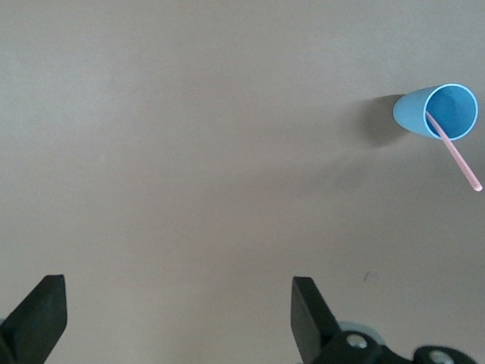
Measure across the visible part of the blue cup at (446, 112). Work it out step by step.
Actual size ≈ 12.0 cm
Edge pixels: (393, 112), (477, 112)
Apparent size = 477 − 393 = 84 px
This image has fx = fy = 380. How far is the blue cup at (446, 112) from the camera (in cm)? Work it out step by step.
Distance from the camera = focal length × actual size / apparent size = 380 × 12.0 / 84 = 54.3 cm
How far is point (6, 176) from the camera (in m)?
0.614
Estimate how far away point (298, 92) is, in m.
0.613
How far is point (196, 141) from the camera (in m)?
0.617
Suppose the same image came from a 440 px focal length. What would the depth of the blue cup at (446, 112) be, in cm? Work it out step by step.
Distance from the camera = focal length × actual size / apparent size = 440 × 12.0 / 84 = 62.9 cm
